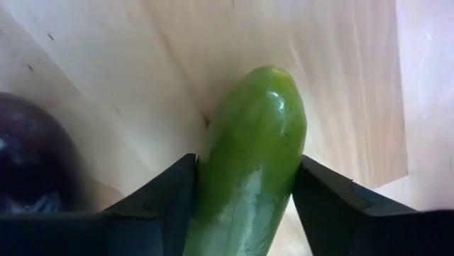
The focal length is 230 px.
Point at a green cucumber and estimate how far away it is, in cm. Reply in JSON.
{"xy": [250, 162], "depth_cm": 8.0}
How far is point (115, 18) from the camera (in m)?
0.085
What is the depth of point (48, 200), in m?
0.084
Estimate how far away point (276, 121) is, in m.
0.077
